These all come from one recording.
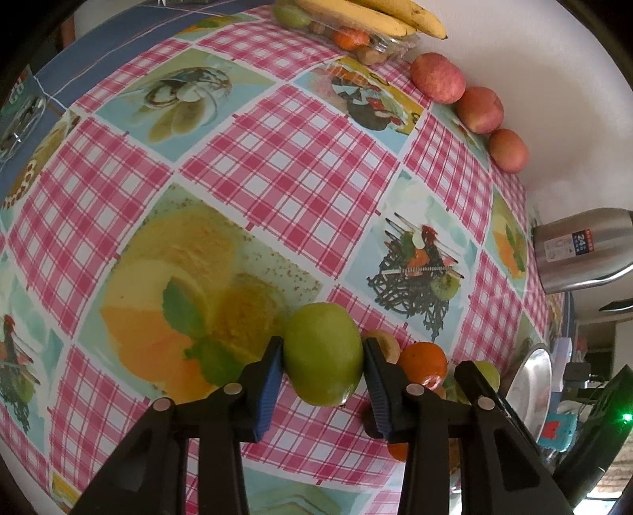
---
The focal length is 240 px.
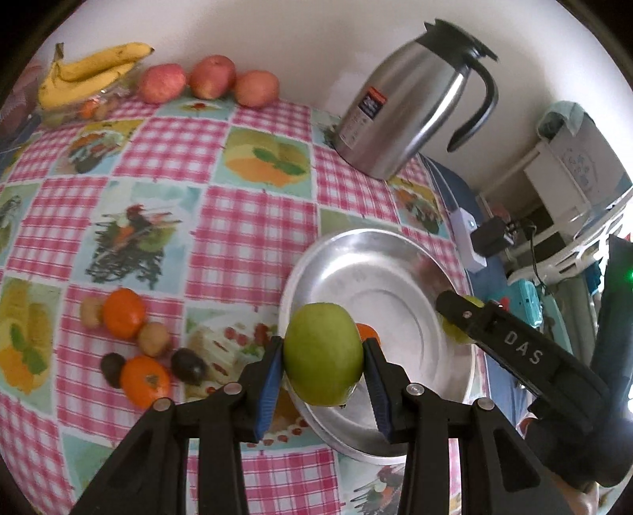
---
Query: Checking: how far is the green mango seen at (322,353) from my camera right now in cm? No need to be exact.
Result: 10
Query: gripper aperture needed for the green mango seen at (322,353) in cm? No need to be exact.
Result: 4
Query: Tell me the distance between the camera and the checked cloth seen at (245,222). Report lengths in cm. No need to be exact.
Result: 22
